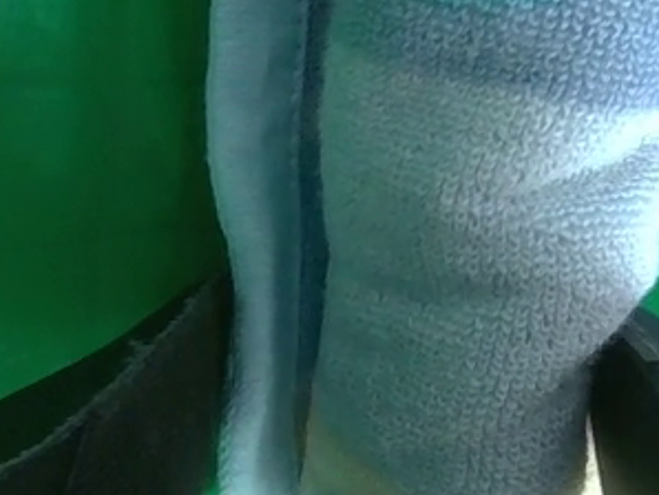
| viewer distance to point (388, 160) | 104mm. |
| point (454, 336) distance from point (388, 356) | 10mm. |
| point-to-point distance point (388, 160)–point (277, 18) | 32mm. |
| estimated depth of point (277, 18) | 122mm. |
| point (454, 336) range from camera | 108mm. |
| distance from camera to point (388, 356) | 114mm. |
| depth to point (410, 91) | 99mm. |
